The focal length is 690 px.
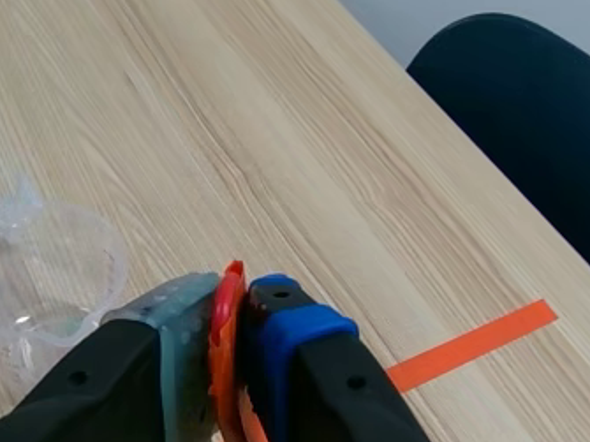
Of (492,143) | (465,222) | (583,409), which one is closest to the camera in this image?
(583,409)

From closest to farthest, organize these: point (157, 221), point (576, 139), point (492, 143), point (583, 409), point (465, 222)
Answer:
point (583, 409), point (157, 221), point (465, 222), point (576, 139), point (492, 143)

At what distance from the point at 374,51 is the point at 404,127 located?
0.370ft

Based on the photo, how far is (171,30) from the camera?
66.6 centimetres

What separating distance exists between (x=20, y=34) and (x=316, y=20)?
0.927 feet

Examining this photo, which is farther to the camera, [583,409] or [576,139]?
[576,139]

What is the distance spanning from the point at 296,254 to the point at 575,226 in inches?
10.08

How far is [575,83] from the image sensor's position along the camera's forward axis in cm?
60.7

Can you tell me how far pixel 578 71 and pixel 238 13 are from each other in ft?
1.07

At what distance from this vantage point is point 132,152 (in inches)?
21.72

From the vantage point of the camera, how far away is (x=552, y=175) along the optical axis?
61.1 cm

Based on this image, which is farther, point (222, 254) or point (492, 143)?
point (492, 143)

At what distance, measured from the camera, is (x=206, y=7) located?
701 millimetres

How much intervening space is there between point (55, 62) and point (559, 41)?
0.44m

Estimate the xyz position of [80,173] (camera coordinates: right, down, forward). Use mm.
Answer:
(-162, -35, 528)

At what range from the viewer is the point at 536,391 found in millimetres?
462

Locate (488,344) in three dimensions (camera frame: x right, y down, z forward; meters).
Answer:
(0.138, 0.088, 0.483)

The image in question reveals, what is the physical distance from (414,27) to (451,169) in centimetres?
42.6

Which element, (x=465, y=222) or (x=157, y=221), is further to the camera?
(x=465, y=222)

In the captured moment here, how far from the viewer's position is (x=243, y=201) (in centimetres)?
53.6

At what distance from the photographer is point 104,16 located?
0.66 meters

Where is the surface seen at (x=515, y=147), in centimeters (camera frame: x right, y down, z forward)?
(20.0, -6.7, 63.3)

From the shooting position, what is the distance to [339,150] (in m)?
0.59
